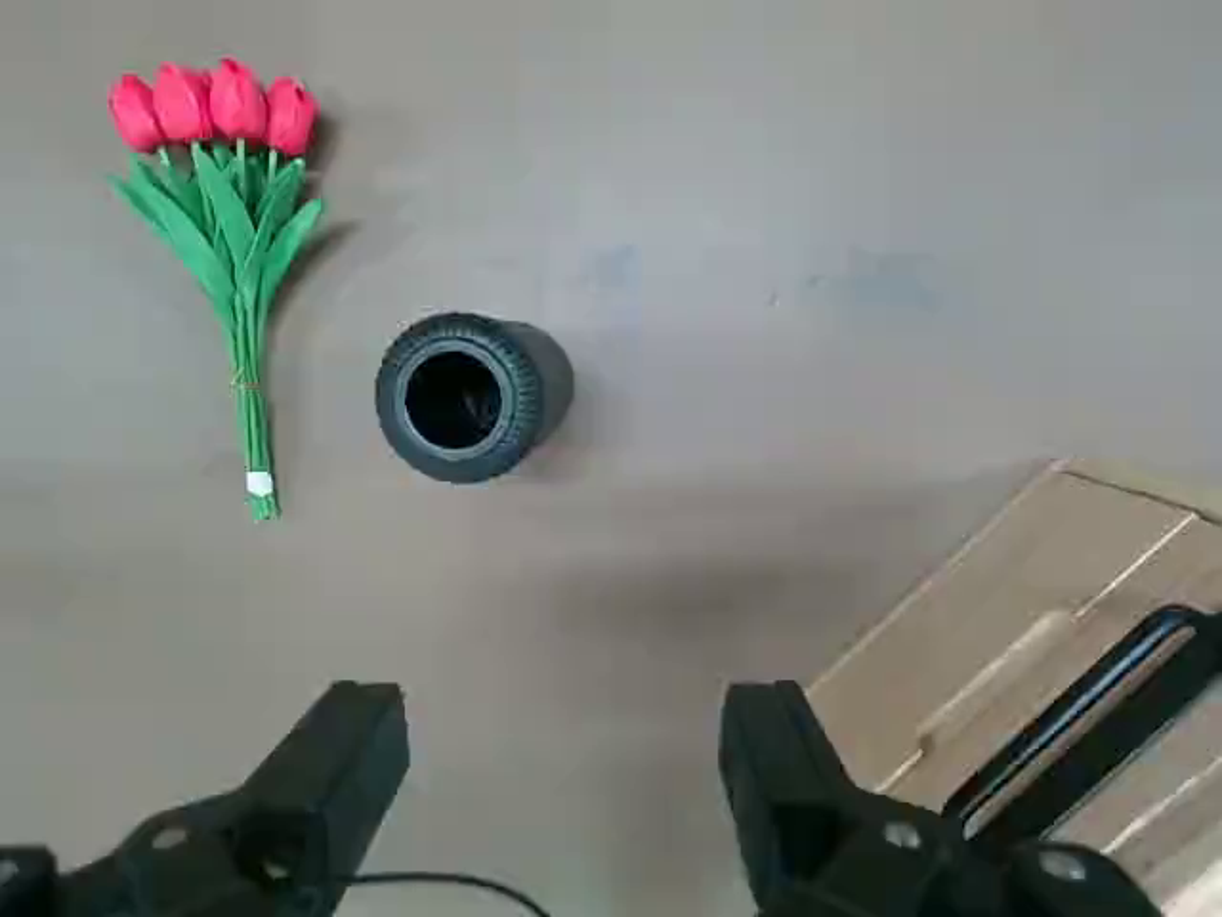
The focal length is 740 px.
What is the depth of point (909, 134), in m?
0.549
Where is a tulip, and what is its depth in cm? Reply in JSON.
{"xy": [134, 113], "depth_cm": 49.4}
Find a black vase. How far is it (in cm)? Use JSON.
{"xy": [472, 386], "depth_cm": 47.4}
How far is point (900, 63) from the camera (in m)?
0.542
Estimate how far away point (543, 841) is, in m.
0.655
